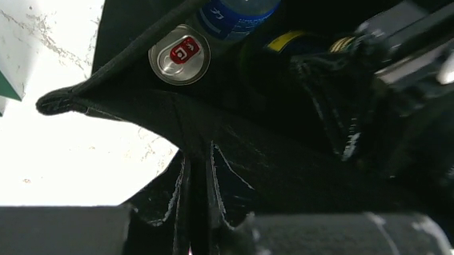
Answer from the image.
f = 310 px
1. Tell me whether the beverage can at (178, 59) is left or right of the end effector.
left
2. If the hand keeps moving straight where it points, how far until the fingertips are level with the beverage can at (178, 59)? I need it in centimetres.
approximately 12 cm
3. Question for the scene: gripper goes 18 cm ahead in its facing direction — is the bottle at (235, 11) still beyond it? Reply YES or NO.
NO
